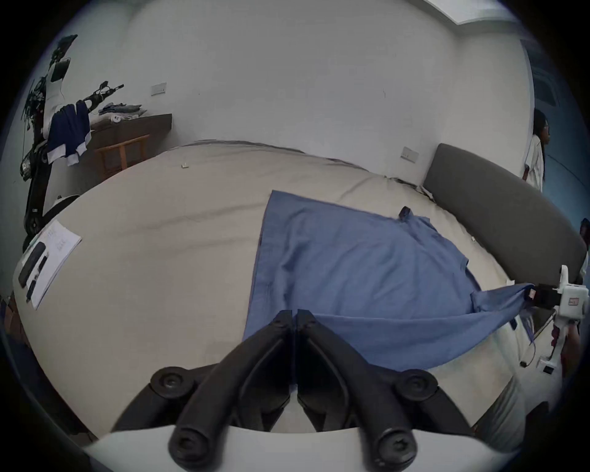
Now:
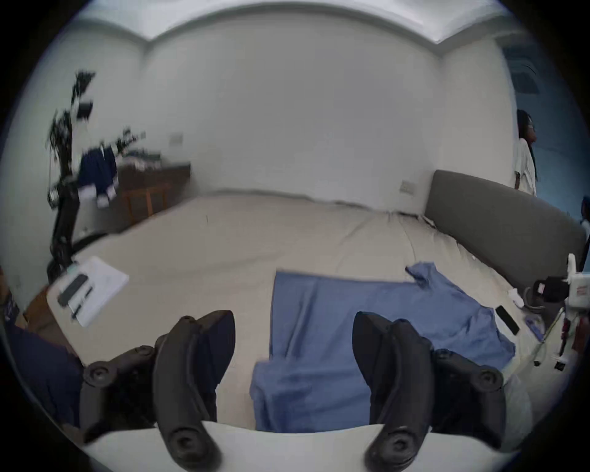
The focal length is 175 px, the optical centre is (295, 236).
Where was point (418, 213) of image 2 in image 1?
[417, 183]
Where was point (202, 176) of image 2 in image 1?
[184, 127]
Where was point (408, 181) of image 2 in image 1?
[410, 149]
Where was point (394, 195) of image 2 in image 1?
[394, 160]
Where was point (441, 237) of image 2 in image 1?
[441, 211]
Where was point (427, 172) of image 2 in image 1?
[431, 144]
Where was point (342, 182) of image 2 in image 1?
[340, 139]
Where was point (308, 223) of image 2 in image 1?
[300, 175]
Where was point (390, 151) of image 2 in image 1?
[395, 114]
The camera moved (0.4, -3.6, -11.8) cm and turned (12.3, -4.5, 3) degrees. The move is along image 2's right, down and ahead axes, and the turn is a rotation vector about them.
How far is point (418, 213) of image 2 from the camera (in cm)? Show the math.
Same point in image 1: (417, 183)
Lens distortion: too large to triangulate
Depth by eye: about 141.6 cm
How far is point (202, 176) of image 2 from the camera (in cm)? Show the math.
Same point in image 1: (184, 127)
Lens distortion: too large to triangulate
Depth by eye: about 139.5 cm
